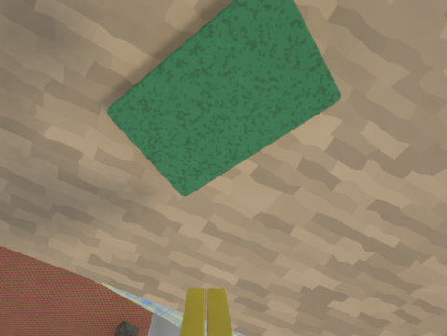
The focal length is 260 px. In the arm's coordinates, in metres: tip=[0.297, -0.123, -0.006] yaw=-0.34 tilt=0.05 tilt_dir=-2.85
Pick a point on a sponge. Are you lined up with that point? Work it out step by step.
Sponge: at (228, 88)
Spot straight below the gripper: (211, 184)
Gap right in the picture ≈ 0.008 m
Gap up in the picture ≈ 0.074 m
Picture right, in the arm's axes = (cos(yaw), sin(yaw)) = (cos(-0.34), sin(-0.34)) = (0.943, -0.333)
Picture up, in the arm's axes = (-sin(yaw), cos(yaw)) = (0.333, 0.943)
Move = gap right * picture right + gap up * picture up = 0.008 * (0.943, -0.333) + 0.074 * (0.333, 0.943) = (0.032, 0.067) m
New position = tip + move = (0.297, -0.123) + (0.032, 0.067) = (0.329, -0.056) m
Length of the move = sqrt(0.032^2 + 0.067^2) = 0.074 m
Lined up (within 0.02 m)? 0.074 >= 0.02, so no
